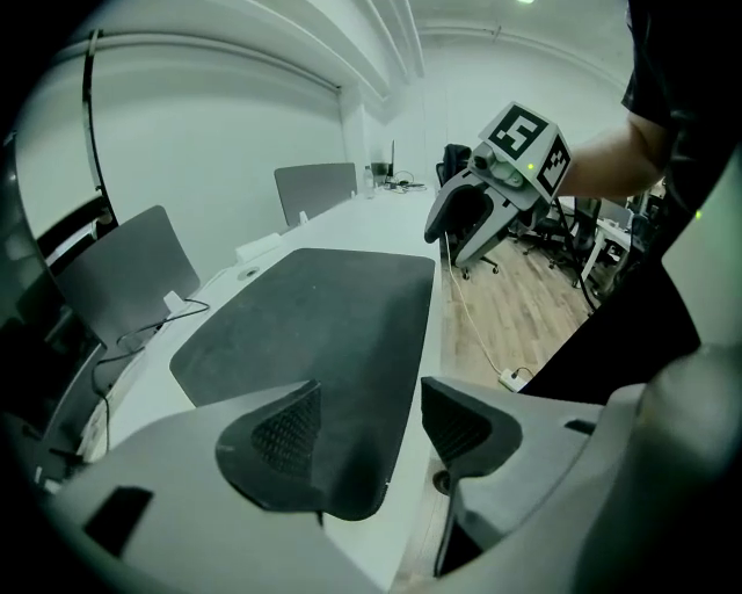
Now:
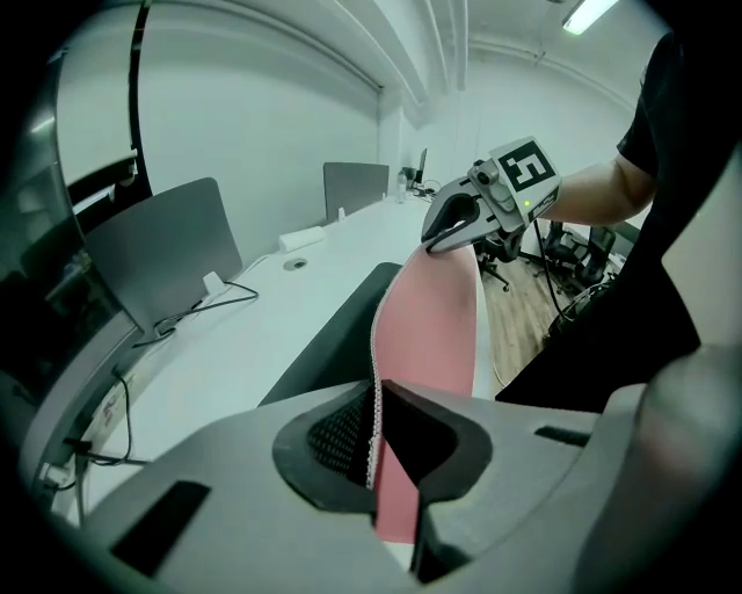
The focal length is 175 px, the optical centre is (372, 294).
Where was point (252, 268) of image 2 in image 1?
[211, 283]
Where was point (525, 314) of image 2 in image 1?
[519, 294]
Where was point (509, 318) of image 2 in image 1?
[502, 300]
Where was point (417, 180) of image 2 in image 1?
[390, 174]
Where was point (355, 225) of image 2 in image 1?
[319, 227]
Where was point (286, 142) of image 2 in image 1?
[242, 156]
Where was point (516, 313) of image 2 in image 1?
[509, 294]
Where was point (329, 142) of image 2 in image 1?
[289, 149]
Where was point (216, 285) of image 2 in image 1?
[176, 304]
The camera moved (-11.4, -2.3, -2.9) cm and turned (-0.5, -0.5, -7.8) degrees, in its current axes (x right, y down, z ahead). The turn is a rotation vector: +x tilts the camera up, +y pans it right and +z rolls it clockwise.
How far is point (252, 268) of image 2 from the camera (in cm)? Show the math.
Same point in image 1: (211, 283)
Lens distortion: too large to triangulate
Estimated depth ≈ 43.6 cm
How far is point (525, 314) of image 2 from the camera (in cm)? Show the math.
Same point in image 1: (519, 294)
Lens distortion: too large to triangulate
Estimated depth ≈ 134.8 cm
